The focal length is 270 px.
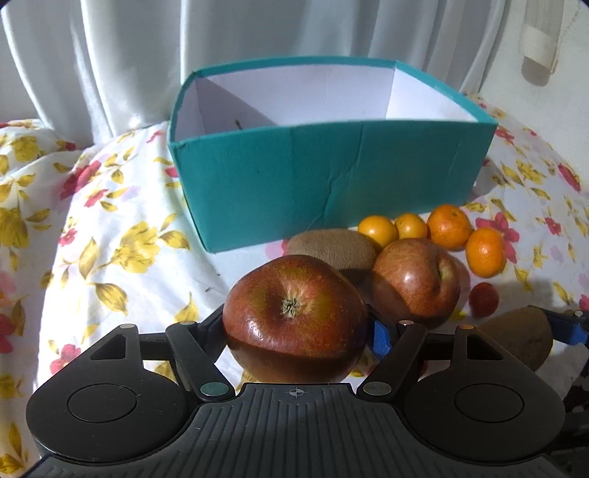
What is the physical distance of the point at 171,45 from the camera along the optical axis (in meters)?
0.316

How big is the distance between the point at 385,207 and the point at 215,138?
162mm

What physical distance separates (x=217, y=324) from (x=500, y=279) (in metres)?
0.254

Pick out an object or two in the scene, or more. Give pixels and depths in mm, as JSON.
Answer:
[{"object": "cherry tomato", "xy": [483, 299], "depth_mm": 182}, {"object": "dark red apple", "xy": [294, 316], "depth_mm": 104}, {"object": "teal box", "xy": [331, 183], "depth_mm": 203}, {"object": "floral cloth", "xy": [110, 238], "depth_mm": 245}]

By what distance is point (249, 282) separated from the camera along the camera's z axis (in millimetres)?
115

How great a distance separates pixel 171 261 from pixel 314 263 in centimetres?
15.6

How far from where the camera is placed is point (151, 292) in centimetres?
20.8

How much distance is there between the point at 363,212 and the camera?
238 millimetres

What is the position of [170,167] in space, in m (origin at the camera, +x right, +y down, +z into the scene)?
(-0.161, -0.097, 0.321)

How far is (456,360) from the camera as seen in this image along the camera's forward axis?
0.067 metres

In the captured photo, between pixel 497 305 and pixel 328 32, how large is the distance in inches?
19.36

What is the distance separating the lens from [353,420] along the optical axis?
0.164 feet

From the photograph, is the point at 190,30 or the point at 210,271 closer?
the point at 210,271

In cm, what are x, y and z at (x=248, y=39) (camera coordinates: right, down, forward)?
(-7.7, -33.8, 36.0)

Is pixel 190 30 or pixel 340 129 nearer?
pixel 340 129

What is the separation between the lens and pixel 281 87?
1.068 feet

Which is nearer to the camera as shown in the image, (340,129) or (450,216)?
(340,129)

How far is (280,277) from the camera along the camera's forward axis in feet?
0.375
